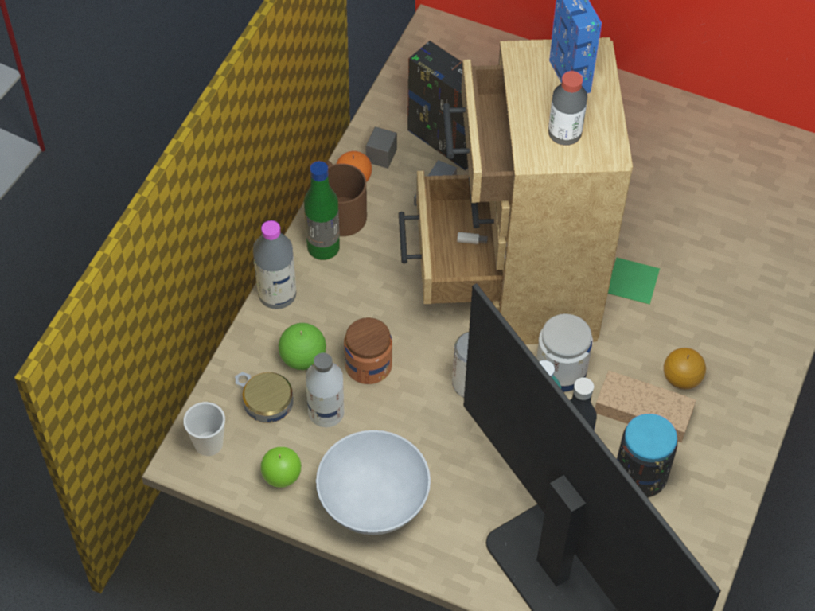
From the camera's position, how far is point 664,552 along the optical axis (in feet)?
7.452

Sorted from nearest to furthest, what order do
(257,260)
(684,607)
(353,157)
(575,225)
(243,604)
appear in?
(684,607) < (575,225) < (257,260) < (353,157) < (243,604)

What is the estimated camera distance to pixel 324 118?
11.875 ft

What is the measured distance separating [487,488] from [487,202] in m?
0.521

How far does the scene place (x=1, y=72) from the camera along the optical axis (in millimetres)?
3717

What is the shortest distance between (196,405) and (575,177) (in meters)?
0.737

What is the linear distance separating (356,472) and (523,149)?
619 millimetres

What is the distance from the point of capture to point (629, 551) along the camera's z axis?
7.817 feet

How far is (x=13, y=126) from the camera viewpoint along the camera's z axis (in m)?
3.983

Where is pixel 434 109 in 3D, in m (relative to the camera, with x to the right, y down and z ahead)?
(0.049, -0.360, 3.066)

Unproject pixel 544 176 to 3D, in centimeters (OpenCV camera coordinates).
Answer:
(20.7, -19.5, 252.0)

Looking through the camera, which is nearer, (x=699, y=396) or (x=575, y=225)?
(x=575, y=225)

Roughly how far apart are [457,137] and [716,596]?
3.818 feet

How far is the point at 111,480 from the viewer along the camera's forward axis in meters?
3.161

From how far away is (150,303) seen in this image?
3027 millimetres

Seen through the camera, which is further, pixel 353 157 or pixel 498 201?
pixel 353 157

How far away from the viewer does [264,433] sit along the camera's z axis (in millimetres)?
2820
